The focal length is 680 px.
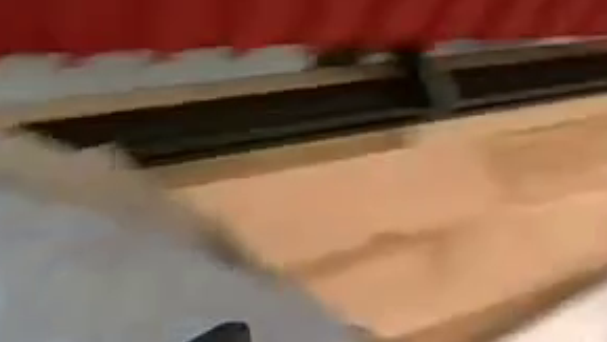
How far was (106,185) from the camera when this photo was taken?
27.3cm

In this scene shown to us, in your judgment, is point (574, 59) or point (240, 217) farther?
point (574, 59)

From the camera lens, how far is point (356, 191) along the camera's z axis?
13.18 inches

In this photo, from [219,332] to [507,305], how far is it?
25.6 cm

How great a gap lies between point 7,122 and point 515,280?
0.242 metres

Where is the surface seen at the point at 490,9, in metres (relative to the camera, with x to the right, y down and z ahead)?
(0.085, -0.073, 0.305)

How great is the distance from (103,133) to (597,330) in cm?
25.3

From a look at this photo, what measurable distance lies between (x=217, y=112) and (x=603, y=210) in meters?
0.221

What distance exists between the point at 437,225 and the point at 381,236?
32 mm

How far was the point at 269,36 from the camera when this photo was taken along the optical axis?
0.281 meters

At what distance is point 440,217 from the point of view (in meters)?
0.340

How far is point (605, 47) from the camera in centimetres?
42.0

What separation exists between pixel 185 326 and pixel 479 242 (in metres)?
0.164

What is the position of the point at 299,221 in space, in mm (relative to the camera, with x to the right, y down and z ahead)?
(-1, 24, 319)

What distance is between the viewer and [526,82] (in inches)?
15.48

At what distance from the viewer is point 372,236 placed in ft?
1.067

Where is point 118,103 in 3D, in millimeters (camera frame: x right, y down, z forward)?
(-78, -28, 307)

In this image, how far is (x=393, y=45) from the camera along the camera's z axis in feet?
1.032

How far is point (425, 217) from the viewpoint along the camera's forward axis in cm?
33.8
